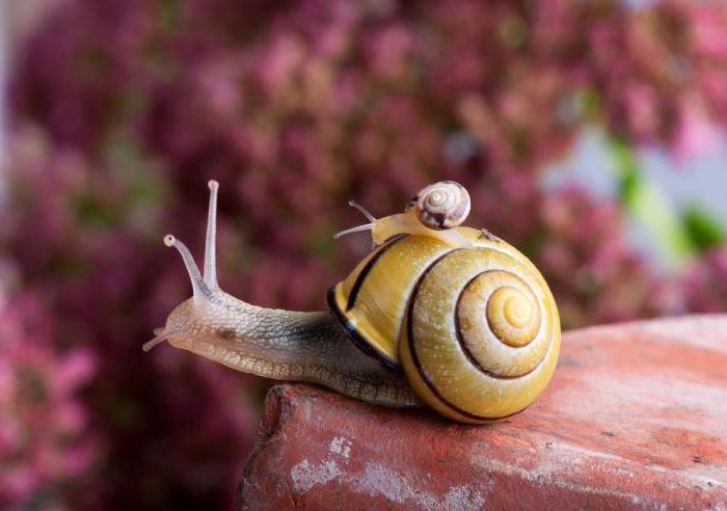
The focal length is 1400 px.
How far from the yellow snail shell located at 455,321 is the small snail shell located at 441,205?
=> 1.1cm.
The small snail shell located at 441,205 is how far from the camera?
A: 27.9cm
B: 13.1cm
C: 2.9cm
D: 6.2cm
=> B
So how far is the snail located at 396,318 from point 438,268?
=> 0.6cm.
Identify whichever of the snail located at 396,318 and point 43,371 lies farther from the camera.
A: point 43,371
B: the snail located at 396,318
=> A
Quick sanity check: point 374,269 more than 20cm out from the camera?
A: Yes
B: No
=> B
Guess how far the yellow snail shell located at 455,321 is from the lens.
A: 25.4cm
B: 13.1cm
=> B
